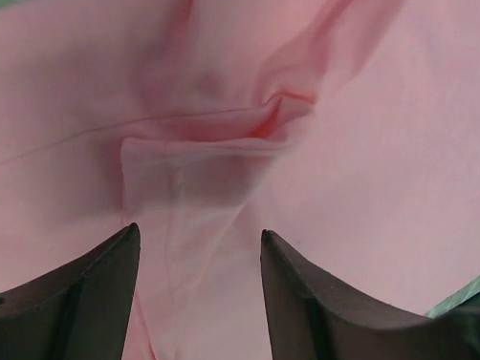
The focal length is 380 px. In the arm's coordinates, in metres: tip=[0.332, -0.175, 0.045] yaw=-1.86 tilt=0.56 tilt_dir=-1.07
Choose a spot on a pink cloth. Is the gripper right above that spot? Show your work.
Pink cloth: at (134, 132)
Going straight down, the gripper lands at: (180, 207)
Offset right in the picture ≈ -0.017 m
Offset up in the picture ≈ 0.036 m
Picture right, in the arm's axes = (cos(yaw), sin(yaw)) = (cos(-1.86), sin(-1.86)) = (-0.285, -0.958)
Picture up, in the arm's axes = (-sin(yaw), cos(yaw)) = (0.958, -0.285)
Move = offset right * picture right + offset up * picture up = -0.017 * (-0.285, -0.958) + 0.036 * (0.958, -0.285) = (0.039, 0.006) m
New position = tip + move = (0.332, -0.175) + (0.039, 0.006) = (0.371, -0.169) m
Length of the move = sqrt(0.039^2 + 0.006^2) = 0.039 m
Lined up (within 0.02 m)? 0.039 >= 0.02, so no
